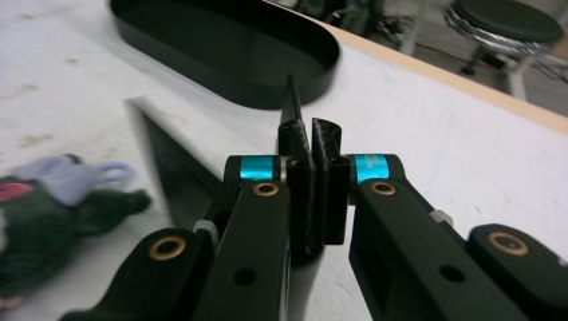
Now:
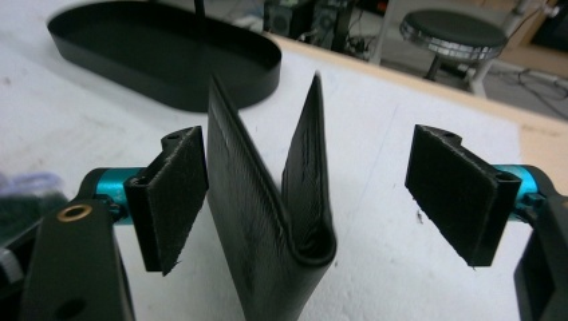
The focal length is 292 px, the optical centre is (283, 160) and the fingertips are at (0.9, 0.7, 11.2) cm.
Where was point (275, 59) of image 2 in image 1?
[331, 54]
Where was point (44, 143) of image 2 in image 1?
[115, 131]
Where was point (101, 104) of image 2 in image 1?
[162, 92]
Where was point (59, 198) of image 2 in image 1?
[145, 196]
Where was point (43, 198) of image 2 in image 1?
[131, 195]
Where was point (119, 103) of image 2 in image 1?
[180, 92]
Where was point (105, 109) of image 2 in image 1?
[166, 97]
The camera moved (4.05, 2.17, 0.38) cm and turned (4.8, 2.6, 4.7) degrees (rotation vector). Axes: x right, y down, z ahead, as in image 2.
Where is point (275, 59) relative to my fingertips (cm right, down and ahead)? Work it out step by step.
Same point in image 1: (331, 54)
Lens distortion: small
With the camera's turn undone = (331, 54) rotated by (-4.8, -2.6, -4.7) degrees = (309, 79)
Disparity in x = 309 - 275 = 34 px
Pixels from centre = 309 - 283 = 26 px
Depth = (focal length * move right - pixels from centre * move ahead) / disparity = (292 * 4.05 - 26 * 0.38) / 34 = (1182.6 - 9.88) / 34 = 1172.72 / 34 = 34.5 cm
Right of the camera = (x - centre x) * depth / focal length = (275 - 283) * 34.5 / 292 = -0.9 cm
Down from the camera = (y - centre y) * depth / focal length = (59 - 160) * 34.5 / 292 = -11.9 cm
From the fingertips = (right, down, depth) - fingertips = (-0.9, -11.9, 34.5) - (0.9, 0.7, 11.2) = (-1.8, -12.6, 23.3) cm
If I closed now, would that point be between the fingertips? no
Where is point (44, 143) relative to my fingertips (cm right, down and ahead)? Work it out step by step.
Same point in image 1: (115, 131)
Lens distortion: small
With the camera's turn undone = (115, 131) rotated by (-4.8, -2.6, -4.7) degrees = (97, 170)
Disparity in x = 97 - 44 = 53 px
Pixels from centre = 97 - 283 = -186 px
Depth = (focal length * move right - pixels from centre * move ahead) / disparity = (292 * 4.05 - (-186) * 0.38) / 53 = (1182.6 - (-70.68)) / 53 = 1253.28 / 53 = 23.6 cm
Right of the camera ~ -19.5 cm
Down from the camera ~ -1.3 cm
From the fingertips = (right, down, depth) - fingertips = (-19.5, -1.3, 23.6) - (0.9, 0.7, 11.2) = (-20.4, -2.0, 12.4) cm
If I closed now, would that point be between the fingertips? no
